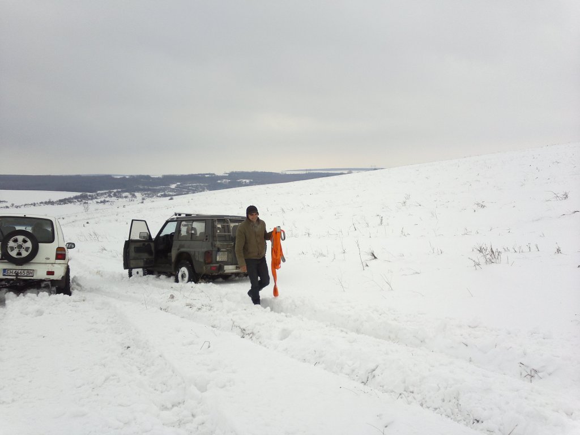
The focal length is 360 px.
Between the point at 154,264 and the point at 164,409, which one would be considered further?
the point at 154,264

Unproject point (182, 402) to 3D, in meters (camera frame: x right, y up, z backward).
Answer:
(-1.03, -1.78, -3.50)

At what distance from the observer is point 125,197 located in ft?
242

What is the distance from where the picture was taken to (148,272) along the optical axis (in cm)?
1118

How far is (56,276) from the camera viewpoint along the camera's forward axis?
793cm

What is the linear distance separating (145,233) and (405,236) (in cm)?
836

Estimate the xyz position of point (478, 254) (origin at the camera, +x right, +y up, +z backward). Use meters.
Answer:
(4.24, -0.84, -8.21)

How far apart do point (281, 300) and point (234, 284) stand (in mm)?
2250

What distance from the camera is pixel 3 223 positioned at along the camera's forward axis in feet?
26.5

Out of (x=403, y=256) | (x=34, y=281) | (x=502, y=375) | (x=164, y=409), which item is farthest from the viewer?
(x=403, y=256)

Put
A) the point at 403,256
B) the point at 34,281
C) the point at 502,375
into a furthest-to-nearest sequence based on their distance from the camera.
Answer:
the point at 403,256 > the point at 34,281 > the point at 502,375

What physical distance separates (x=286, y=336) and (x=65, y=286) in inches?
227

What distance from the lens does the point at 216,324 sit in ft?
19.5

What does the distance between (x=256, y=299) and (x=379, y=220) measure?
10.9 meters

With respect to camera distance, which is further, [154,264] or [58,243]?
[154,264]

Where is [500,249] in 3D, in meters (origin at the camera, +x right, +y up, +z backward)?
(4.93, -0.75, -8.52)

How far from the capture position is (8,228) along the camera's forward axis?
320 inches

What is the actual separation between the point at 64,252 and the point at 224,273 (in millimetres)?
3586

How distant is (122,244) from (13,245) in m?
13.7

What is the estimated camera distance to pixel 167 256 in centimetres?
1033

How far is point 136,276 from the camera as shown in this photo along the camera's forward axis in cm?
1127

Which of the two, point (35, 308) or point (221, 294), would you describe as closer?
point (35, 308)

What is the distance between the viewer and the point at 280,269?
10.4 m
